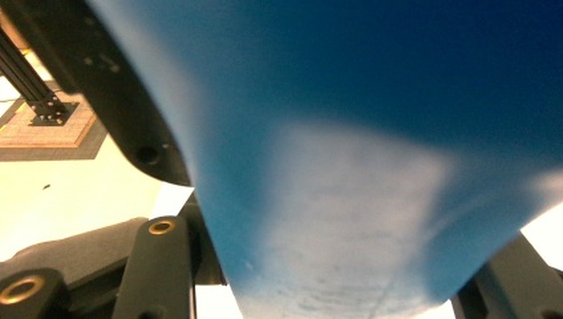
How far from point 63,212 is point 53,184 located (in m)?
0.190

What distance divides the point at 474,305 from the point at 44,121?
6.638 feet

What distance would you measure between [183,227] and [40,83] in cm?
196.5

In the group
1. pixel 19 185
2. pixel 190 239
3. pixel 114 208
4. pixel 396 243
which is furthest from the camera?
pixel 19 185

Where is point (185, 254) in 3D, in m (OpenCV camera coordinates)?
(-0.023, 0.023, 0.070)

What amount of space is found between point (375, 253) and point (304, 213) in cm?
1.8

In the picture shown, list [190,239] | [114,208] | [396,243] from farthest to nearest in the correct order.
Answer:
[114,208], [190,239], [396,243]

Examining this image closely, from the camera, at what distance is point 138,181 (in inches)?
50.01

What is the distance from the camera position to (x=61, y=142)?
1.451 m

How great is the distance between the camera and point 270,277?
0.070m

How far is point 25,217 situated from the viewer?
1162mm

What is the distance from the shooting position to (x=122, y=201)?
1.198m

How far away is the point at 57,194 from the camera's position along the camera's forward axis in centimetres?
123.3

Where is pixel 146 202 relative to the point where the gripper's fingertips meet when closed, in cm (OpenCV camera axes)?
(-56.6, 17.4, 108.0)

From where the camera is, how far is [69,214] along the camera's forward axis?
1.161m

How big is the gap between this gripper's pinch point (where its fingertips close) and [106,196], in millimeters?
1347

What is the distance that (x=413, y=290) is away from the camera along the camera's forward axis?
0.069 meters

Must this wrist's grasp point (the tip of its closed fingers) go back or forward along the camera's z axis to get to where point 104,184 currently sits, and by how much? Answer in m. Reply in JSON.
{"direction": "forward", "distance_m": 1.154}

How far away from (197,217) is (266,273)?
2.8 cm

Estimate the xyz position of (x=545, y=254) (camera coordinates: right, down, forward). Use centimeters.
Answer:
(26.8, 9.7, 29.1)

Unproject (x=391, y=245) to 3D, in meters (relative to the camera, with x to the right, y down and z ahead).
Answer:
(0.021, 0.017, 0.056)

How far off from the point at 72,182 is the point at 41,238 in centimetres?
27.1

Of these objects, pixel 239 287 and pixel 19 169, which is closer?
pixel 239 287

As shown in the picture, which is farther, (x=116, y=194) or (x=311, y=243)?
(x=116, y=194)

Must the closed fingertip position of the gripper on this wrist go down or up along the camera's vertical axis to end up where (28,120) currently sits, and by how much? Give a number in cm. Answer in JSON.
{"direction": "up", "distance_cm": 22.0}

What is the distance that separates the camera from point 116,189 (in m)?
1.242

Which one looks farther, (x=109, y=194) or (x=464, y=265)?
(x=109, y=194)
